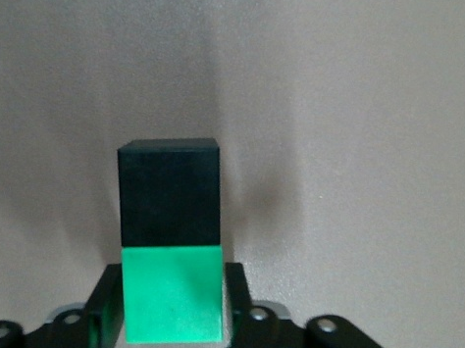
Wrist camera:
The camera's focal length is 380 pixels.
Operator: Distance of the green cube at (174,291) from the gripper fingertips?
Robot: 3.4 centimeters
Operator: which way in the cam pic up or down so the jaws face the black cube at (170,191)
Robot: up
